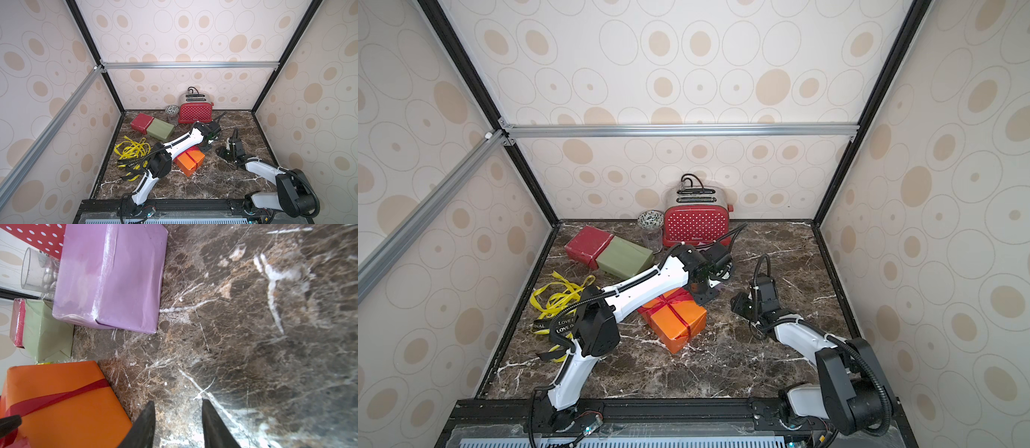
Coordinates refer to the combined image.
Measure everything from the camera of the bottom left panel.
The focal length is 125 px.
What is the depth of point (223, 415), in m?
0.123
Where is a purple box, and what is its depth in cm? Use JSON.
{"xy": [110, 276], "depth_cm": 11.7}
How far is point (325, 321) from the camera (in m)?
0.091
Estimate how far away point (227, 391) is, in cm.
12.3
